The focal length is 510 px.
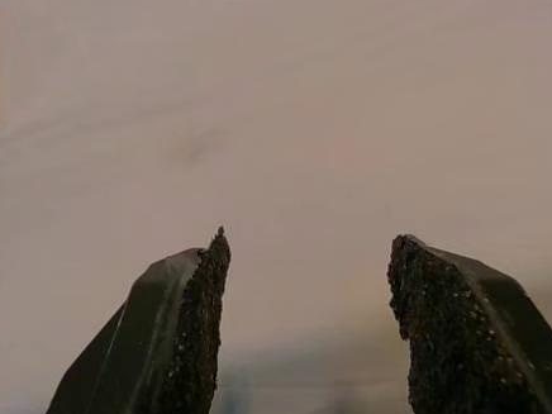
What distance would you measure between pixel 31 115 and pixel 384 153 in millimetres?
206

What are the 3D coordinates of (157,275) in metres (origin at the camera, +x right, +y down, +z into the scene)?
(-0.019, 0.011, 0.081)

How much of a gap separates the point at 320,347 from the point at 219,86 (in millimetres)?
168

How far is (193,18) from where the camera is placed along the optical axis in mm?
350

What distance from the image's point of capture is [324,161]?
24.8 centimetres

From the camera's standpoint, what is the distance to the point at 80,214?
0.247 metres

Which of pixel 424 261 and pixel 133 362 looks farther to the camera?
pixel 424 261

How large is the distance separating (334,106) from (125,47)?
153mm

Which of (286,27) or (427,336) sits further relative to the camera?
(286,27)

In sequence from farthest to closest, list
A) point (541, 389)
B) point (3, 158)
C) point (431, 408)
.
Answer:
point (3, 158) → point (431, 408) → point (541, 389)

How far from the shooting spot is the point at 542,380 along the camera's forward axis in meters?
0.062

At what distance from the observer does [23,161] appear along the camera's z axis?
0.908ft

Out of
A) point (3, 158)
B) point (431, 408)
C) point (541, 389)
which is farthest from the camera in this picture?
point (3, 158)

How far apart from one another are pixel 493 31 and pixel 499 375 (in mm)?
272

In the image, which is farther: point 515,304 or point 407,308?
point 407,308

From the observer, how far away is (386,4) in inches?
12.76

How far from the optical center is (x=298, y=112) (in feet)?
0.896

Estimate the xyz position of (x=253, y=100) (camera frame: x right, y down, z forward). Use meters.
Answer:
(-0.012, -0.058, 0.284)

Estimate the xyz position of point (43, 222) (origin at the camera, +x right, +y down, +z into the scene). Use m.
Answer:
(-0.113, 0.007, 0.247)

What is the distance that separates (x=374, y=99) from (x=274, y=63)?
6.6 cm

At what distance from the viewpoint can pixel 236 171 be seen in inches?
9.90

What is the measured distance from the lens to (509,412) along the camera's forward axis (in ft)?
0.207

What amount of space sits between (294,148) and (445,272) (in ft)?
0.583
